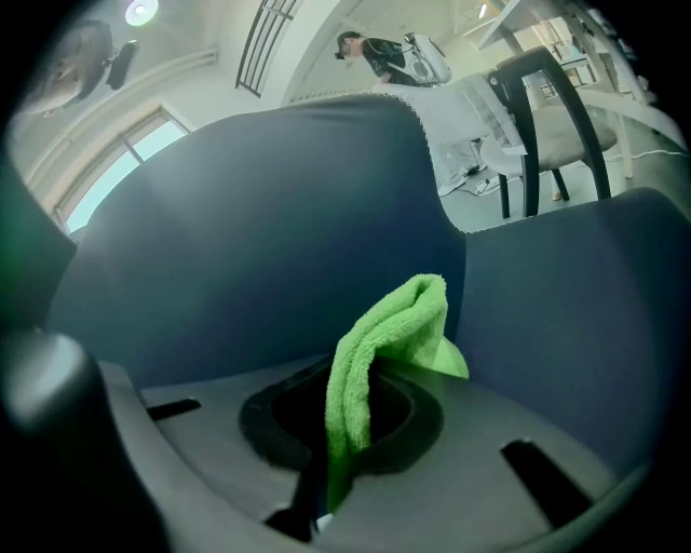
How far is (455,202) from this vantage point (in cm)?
102.0
